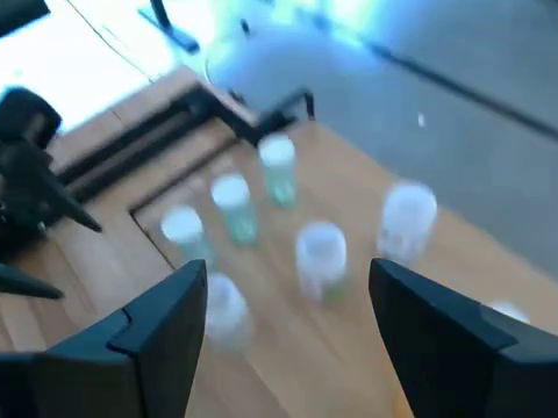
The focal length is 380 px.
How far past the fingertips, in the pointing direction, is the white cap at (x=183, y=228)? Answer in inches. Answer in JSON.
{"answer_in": 5.5}
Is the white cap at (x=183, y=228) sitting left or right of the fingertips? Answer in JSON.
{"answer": "left"}
